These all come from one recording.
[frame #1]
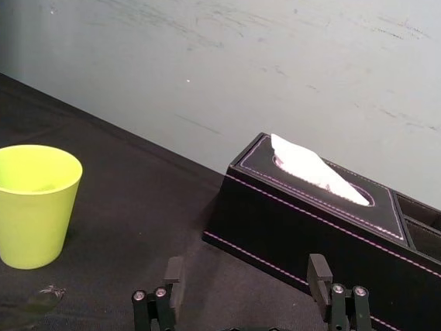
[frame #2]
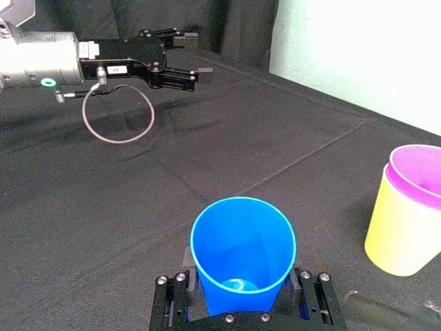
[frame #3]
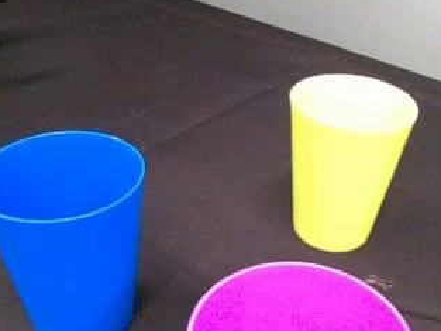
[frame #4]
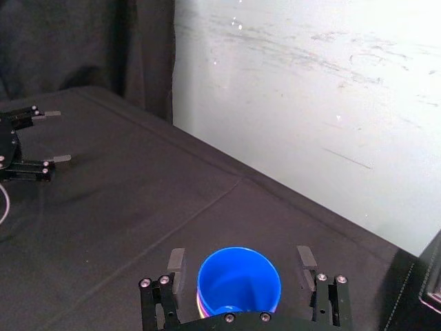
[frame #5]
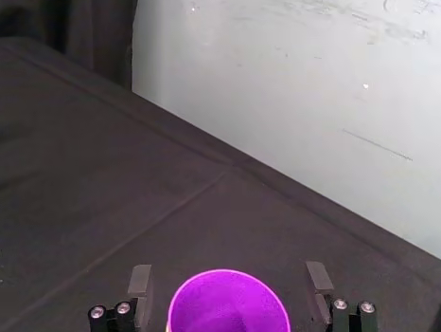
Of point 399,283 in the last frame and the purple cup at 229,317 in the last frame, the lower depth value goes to the purple cup at 229,317 in the last frame.
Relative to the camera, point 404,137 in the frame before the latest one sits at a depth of five hundred forty-one millimetres.
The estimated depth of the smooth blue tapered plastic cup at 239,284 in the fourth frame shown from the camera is two hundred sixty millimetres.
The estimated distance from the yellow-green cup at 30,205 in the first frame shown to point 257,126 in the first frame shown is five hundred thirty-two millimetres.
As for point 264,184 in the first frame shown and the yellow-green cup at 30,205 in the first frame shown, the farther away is point 264,184 in the first frame shown.
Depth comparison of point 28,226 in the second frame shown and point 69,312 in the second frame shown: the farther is point 28,226 in the second frame shown.
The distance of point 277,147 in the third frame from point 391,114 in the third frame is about one hundred twenty-four millimetres.
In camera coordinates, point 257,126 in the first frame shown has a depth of six hundred seventy-seven millimetres.
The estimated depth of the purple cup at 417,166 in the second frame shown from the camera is two hundred twelve millimetres.
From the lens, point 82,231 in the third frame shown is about one hundred ninety-four millimetres away.
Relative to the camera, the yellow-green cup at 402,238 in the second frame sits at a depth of one hundred ninety-five millimetres.
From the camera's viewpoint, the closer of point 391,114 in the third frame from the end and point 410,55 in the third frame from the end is point 391,114 in the third frame from the end.
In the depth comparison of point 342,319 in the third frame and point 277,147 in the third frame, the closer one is point 342,319 in the third frame.
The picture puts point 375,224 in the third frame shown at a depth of three hundred twenty-five millimetres.
